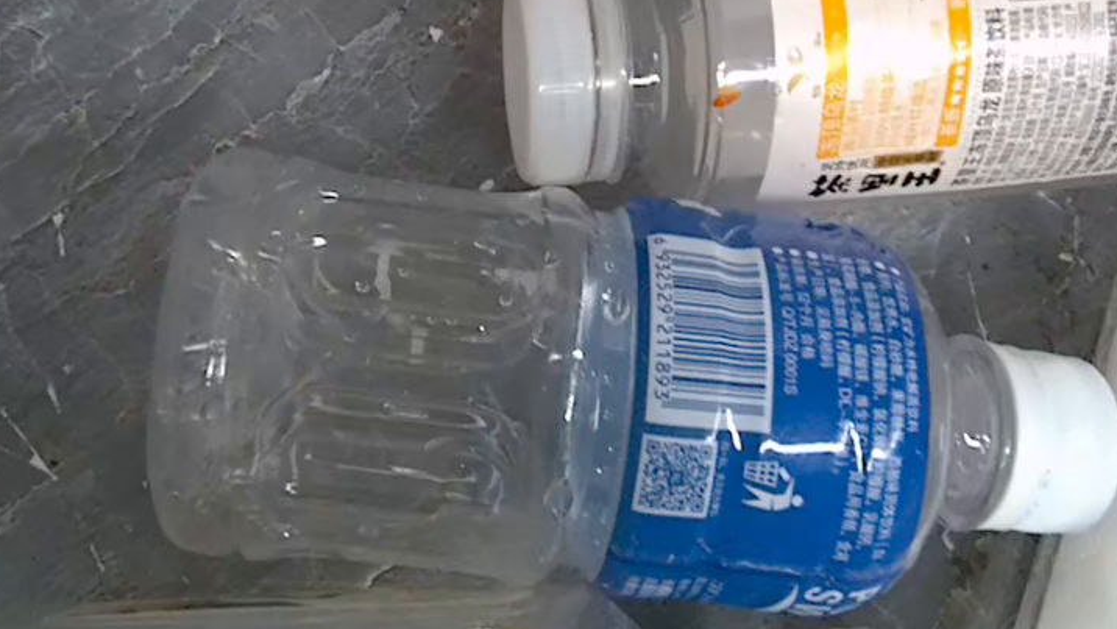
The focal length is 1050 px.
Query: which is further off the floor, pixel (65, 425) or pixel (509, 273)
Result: pixel (509, 273)
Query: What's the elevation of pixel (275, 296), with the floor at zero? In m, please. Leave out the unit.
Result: 0.06
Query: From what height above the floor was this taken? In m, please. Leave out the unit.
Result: 0.22
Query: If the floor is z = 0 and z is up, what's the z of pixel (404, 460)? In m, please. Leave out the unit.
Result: 0.06
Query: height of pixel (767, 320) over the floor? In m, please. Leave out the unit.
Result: 0.06
